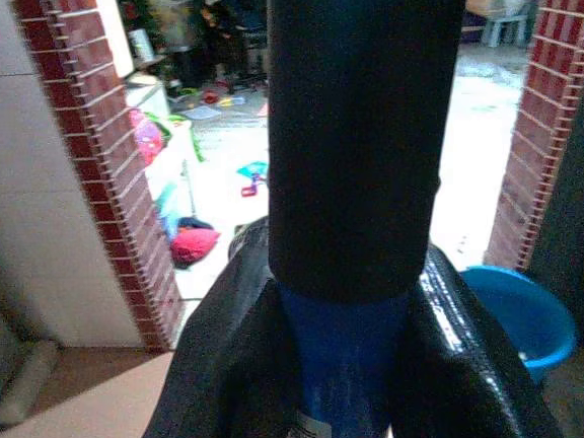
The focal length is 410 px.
Query: How far from the camera would you say the surface at (199, 220) is? (in inches)
Result: 60.4
Query: in the picture how much farther away the surface at (527, 112) is than the surface at (375, 420)
(in inches)
Result: 30.8
Query: So how far away from us is the surface at (86, 117) in this picture? (in inches)
Result: 29.7
Query: How far off is the surface at (560, 105) from whoever took this picture? (in inches)
Result: 29.4
Query: Estimate depth: the surface at (574, 412). (in inches)
Result: 34.6
Query: What is the depth value of the surface at (571, 318)? (in inches)
Result: 31.1
Query: How far do you reckon the surface at (527, 112) is from the surface at (574, 412)? (in inches)
Result: 25.0
Query: How far apart are the surface at (560, 105) and the surface at (375, 420) in real space, point to point? (in inches)
Result: 33.7
